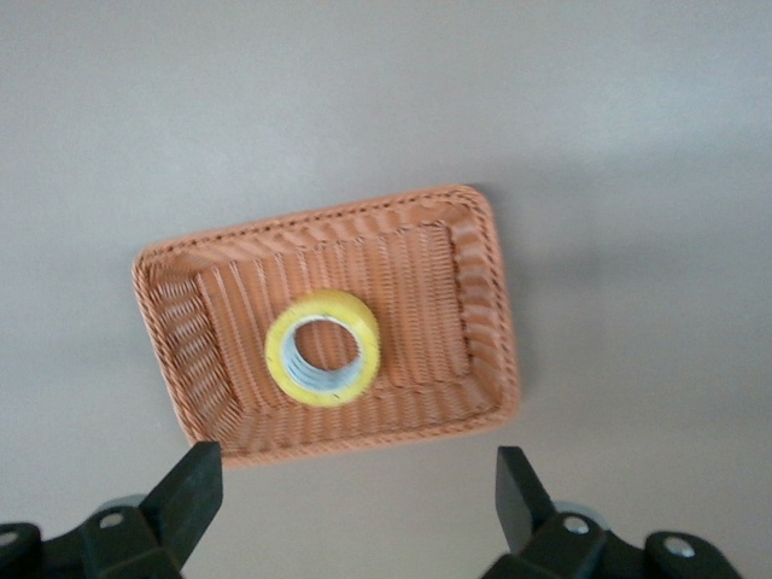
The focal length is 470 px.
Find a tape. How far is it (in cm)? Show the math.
Pixel: (276, 350)
Endpoints: (273, 376), (377, 324)
Size in the image = √((377 - 273)² + (376 - 324)²) = 116 px
Real size ≈ 11.6 cm
Depth = focal length × real size / size in the image = 470 × 11.6 / 116 = 47.0 cm
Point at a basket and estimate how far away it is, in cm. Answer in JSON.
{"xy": [483, 302], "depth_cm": 46.1}
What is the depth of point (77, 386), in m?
0.537
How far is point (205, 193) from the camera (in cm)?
48.0
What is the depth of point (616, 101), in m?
0.450
